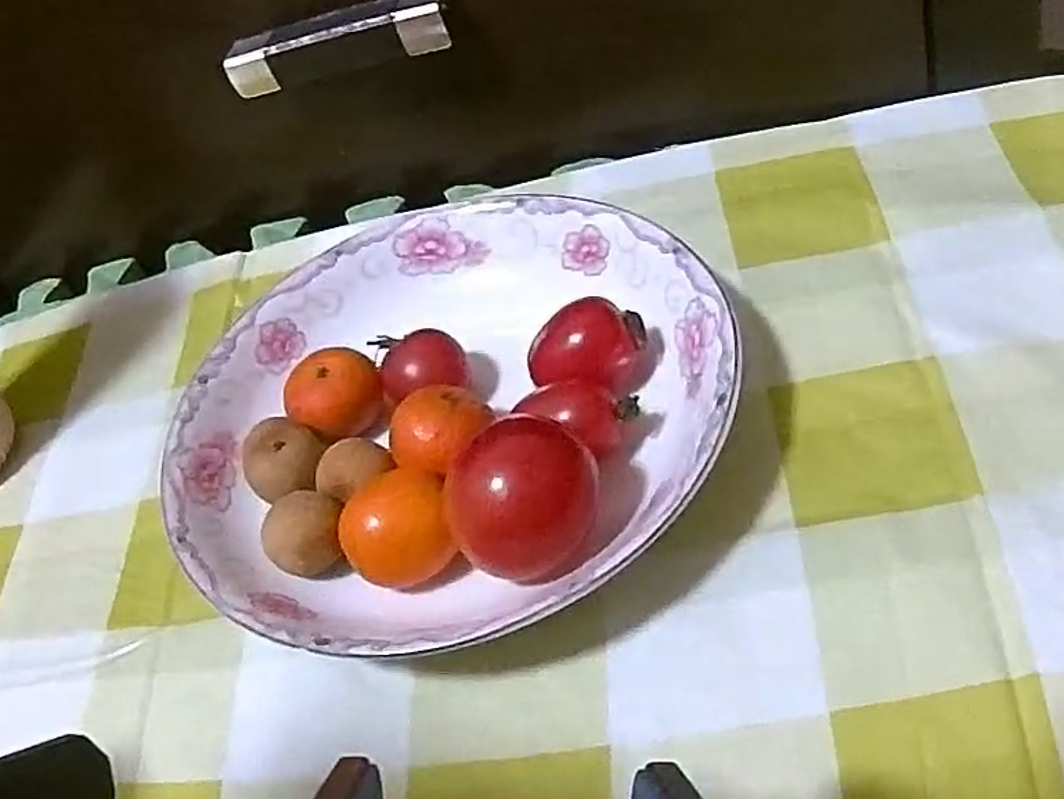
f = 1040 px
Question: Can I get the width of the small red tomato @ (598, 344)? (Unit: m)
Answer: 0.033 m.

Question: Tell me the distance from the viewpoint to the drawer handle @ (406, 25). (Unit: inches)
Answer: 13.6 in.

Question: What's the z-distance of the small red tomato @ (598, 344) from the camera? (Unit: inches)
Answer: 11.9 in.

